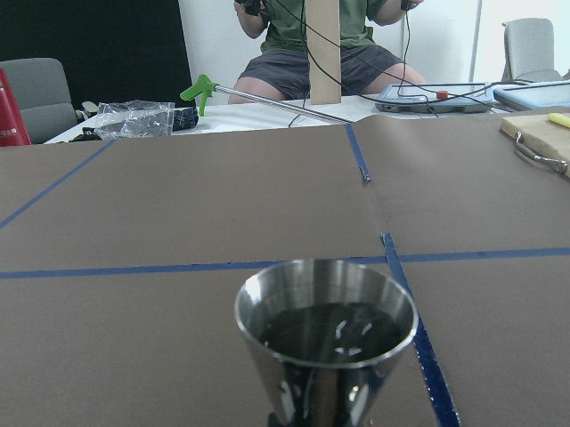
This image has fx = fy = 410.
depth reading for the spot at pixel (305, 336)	18.3 cm.
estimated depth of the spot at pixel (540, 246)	33.5 cm.
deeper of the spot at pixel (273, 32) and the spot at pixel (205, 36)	The spot at pixel (205, 36).
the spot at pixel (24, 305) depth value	32.3 cm.
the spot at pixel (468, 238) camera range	35.4 cm.
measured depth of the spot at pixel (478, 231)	36.3 cm.
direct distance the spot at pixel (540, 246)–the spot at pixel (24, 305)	41.3 cm.
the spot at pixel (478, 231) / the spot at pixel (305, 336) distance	24.4 cm.
